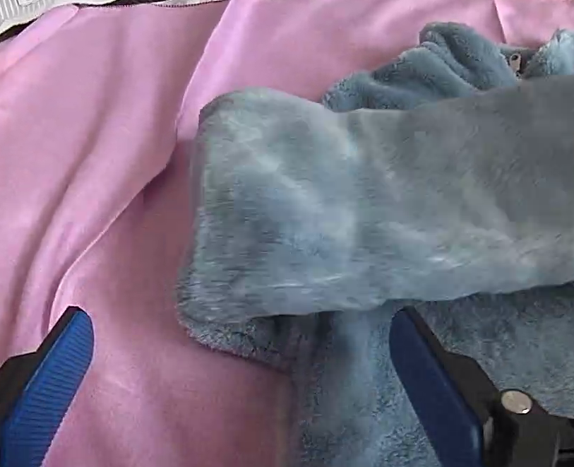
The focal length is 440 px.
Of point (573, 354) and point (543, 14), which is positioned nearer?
point (573, 354)

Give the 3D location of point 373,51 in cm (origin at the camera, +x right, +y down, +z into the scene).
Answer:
(6.5, -13.1, 29.2)

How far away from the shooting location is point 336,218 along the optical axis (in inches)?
5.36

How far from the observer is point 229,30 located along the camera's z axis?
1.031ft

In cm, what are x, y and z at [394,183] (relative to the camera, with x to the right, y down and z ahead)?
(3.7, -1.7, 14.5)

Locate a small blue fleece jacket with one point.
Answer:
(493, 372)

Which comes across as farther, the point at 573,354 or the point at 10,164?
the point at 10,164

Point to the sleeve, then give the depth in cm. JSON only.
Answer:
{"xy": [422, 196], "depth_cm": 14.0}

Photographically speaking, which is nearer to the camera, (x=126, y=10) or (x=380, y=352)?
(x=380, y=352)

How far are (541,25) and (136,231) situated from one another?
13.49 inches

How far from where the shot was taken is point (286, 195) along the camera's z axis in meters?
0.138

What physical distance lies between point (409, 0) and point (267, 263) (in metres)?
0.301

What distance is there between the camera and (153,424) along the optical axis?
134 mm

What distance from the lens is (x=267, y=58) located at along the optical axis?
0.303 m

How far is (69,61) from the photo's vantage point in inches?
13.22

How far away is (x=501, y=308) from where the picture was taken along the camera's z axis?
137 mm

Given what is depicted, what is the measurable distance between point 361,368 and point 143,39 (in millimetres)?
339

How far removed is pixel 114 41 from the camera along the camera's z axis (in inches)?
13.77

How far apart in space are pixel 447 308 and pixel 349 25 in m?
0.256
